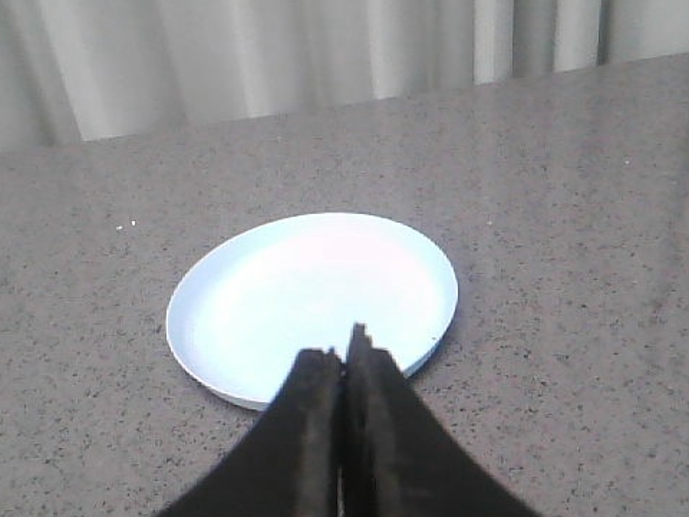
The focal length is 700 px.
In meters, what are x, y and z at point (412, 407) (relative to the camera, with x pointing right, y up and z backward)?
(0.010, -0.021, -0.099)

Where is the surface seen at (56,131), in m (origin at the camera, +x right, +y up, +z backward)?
(-0.303, 0.134, -0.744)

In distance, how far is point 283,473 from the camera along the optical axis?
80 mm

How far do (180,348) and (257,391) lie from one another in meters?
0.06

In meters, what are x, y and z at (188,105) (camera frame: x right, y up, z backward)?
(-0.164, 0.161, -0.739)

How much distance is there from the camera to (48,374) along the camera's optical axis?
44.9 centimetres

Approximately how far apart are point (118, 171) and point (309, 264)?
10.49 inches

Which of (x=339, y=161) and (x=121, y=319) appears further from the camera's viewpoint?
(x=339, y=161)

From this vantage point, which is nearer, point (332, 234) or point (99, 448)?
point (99, 448)

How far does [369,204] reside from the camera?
0.57 metres

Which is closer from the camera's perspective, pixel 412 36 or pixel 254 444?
pixel 254 444

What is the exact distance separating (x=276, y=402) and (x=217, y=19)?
64.3 centimetres

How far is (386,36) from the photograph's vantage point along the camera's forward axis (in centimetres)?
70.7

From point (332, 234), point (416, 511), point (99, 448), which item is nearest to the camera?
point (416, 511)

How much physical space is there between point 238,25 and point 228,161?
13.6cm

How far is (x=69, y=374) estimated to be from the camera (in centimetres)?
44.7

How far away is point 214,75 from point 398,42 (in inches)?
7.51

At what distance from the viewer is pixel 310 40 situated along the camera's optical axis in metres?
0.72

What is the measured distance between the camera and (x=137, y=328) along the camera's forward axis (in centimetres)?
47.5

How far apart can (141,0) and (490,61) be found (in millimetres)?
354

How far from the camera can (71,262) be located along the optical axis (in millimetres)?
552

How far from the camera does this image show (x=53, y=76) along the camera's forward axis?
2.310 feet

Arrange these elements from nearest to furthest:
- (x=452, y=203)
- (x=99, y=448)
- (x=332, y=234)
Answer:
(x=99, y=448)
(x=332, y=234)
(x=452, y=203)
